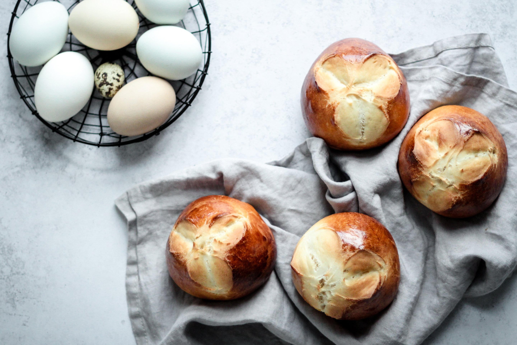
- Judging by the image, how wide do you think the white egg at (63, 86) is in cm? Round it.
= 5
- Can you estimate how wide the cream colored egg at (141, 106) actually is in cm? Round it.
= 4
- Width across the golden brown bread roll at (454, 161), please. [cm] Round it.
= 8
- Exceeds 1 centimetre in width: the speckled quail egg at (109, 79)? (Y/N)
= Y.
